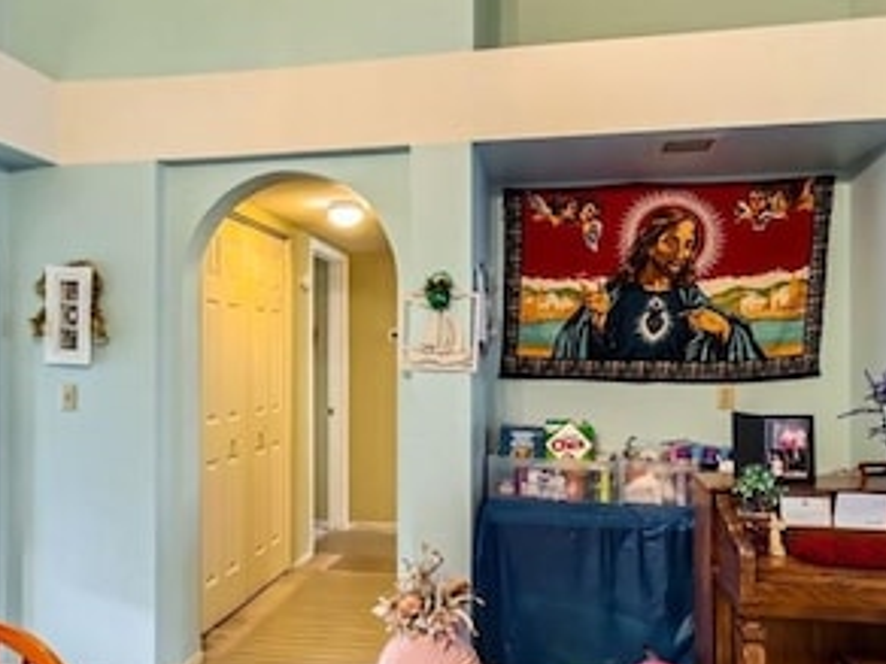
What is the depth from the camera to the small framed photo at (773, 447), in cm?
296.1
